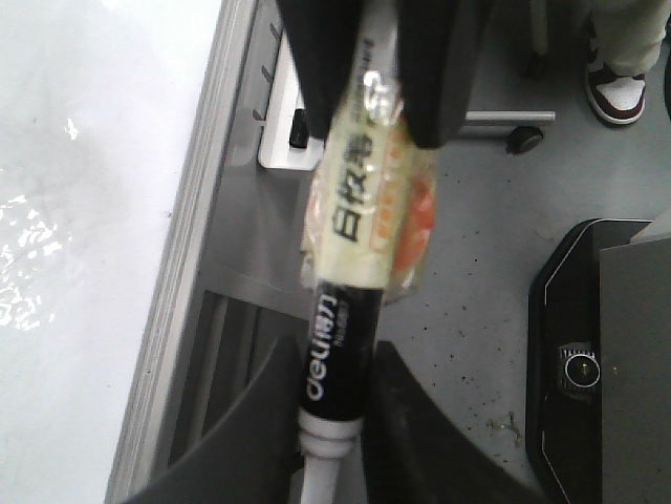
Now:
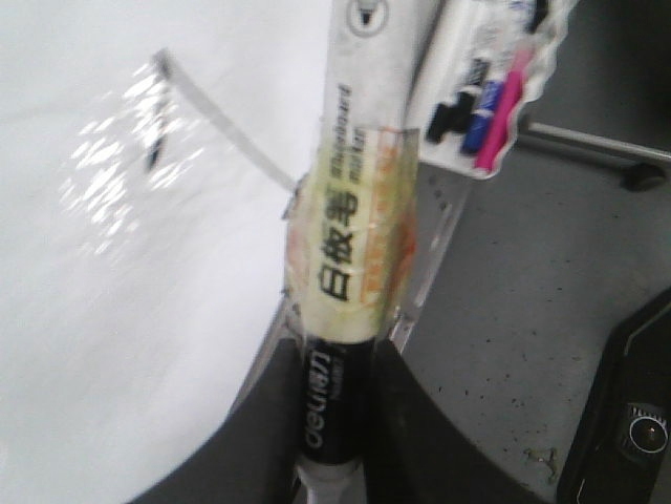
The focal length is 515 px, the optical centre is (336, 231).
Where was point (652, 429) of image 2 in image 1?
[584, 365]
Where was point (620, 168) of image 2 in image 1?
[501, 136]
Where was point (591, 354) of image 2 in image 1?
[520, 312]
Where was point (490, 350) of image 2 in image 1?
[429, 336]
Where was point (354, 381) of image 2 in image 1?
on the gripper
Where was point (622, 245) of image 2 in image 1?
[519, 205]
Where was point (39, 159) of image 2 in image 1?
out of view
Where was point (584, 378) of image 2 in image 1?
[519, 337]
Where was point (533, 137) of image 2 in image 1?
hidden
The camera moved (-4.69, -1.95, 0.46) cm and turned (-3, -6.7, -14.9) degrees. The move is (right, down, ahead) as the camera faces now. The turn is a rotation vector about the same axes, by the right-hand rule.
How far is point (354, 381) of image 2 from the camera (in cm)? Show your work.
Match in image 1: it moves with the camera, so can't triangulate
Depth ≈ 10.1 cm
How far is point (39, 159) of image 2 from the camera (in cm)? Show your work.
Match in image 1: out of view, so can't triangulate
Depth ≈ 20.2 cm
